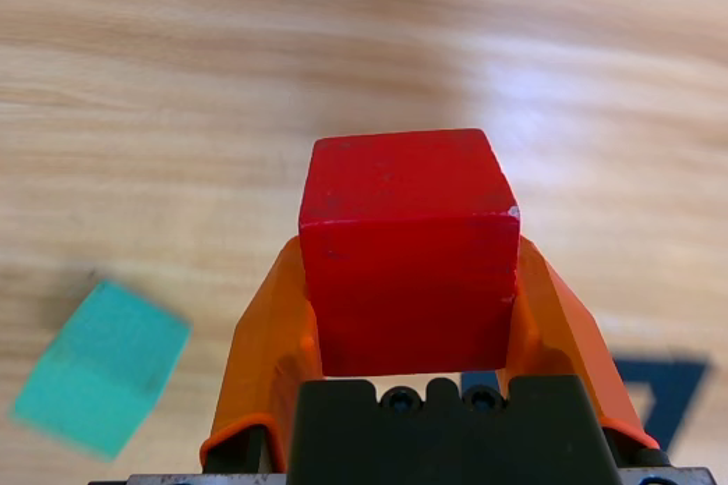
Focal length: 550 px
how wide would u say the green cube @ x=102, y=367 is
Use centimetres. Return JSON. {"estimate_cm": 3.9}
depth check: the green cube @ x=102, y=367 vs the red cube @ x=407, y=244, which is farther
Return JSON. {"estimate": "green cube"}
